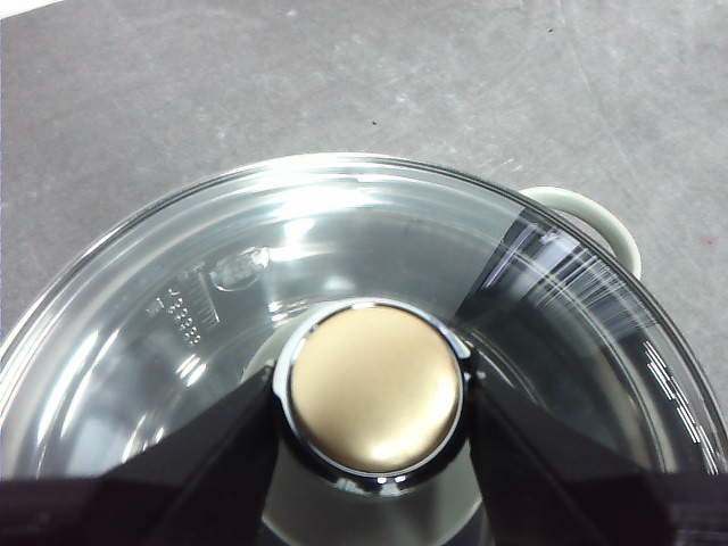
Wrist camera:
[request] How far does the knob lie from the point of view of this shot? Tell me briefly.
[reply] I'd estimate 12.5 cm.
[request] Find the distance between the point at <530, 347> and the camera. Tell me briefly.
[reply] About 22.4 cm from the camera.
